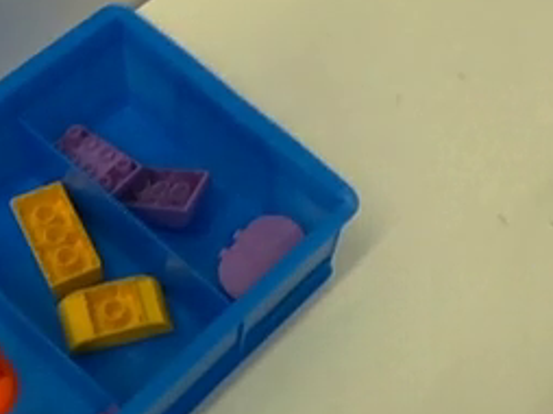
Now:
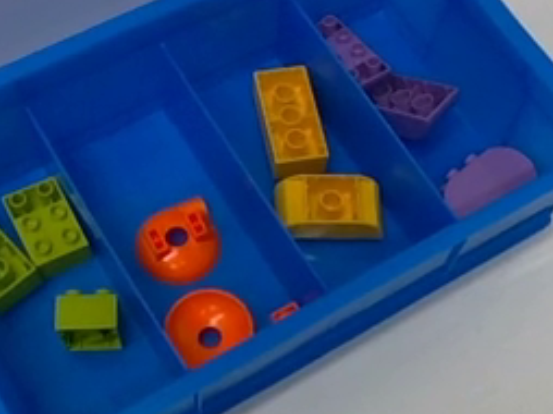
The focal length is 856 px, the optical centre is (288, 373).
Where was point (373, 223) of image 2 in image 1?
[160, 319]
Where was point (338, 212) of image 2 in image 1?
[123, 318]
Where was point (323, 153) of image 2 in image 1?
[96, 264]
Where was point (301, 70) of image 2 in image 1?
[57, 187]
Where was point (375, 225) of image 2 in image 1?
[163, 321]
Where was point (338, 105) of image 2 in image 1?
[98, 215]
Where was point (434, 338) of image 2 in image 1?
[247, 413]
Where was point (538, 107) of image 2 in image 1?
[285, 174]
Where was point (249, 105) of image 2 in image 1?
[15, 232]
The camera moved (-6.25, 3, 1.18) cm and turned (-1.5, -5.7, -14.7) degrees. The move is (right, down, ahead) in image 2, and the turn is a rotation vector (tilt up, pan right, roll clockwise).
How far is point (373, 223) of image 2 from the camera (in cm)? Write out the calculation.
In image 1: (160, 319)
Lens distortion: small
With the camera's turn undone = (160, 319) rotated by (1.5, 5.7, 14.7) degrees = (266, 278)
Disparity in x = 266 - 373 = -107 px
Pixels from centre = 266 - 288 = -22 px
Depth = (focal length * move right - pixels from centre * move ahead) / disparity = (856 * (-6.25) - (-22) * 1.18) / (-107) = (-5350 - (-25.96)) / (-107) = -5324.04 / (-107) = 49.8 cm
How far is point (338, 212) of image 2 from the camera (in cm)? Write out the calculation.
In image 1: (123, 318)
Lens distortion: small
With the camera's turn undone = (123, 318) rotated by (1.5, 5.7, 14.7) degrees = (231, 268)
Disparity in x = 231 - 338 = -107 px
Pixels from centre = 231 - 288 = -57 px
Depth = (focal length * move right - pixels from centre * move ahead) / disparity = (856 * (-6.25) - (-57) * 1.18) / (-107) = (-5350 - (-67.26)) / (-107) = -5282.74 / (-107) = 49.4 cm
